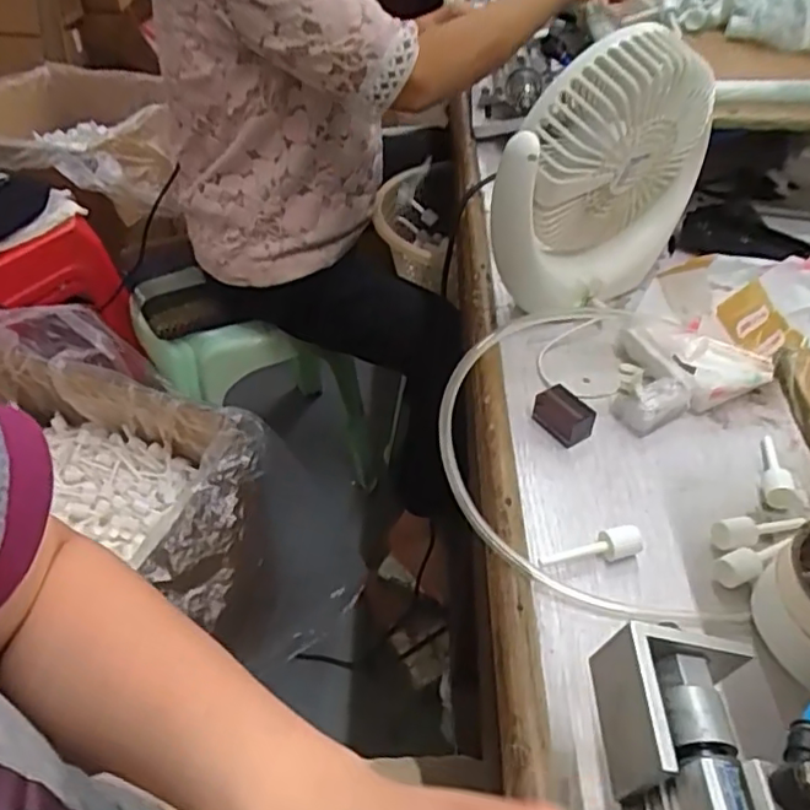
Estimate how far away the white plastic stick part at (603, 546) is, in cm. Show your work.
Edge pixels: (539, 564), (642, 537)
True span ≈ 6.4 cm
Span in the image = √((642 − 539)² + (564 − 537)²) = 106 px
Focal length ≈ 720 px
Distance from the camera = focal length × true span / span in the image = 720 × 6.4 / 106 = 43.5 cm
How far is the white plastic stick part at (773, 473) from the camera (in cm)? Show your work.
Edge pixels: (764, 436), (784, 511)
True span ≈ 5.2 cm
Span in the image = √((784 − 764)² + (511 − 436)²) = 78 px
Distance from the camera = focal length × true span / span in the image = 720 × 5.2 / 78 = 48.0 cm
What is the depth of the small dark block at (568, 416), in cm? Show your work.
Edge pixels: (537, 393), (589, 436)
True span ≈ 4.8 cm
Span in the image = √((589 − 537)² + (436 − 393)²) = 67 px
Distance from the camera = focal length × true span / span in the image = 720 × 4.8 / 67 = 51.6 cm
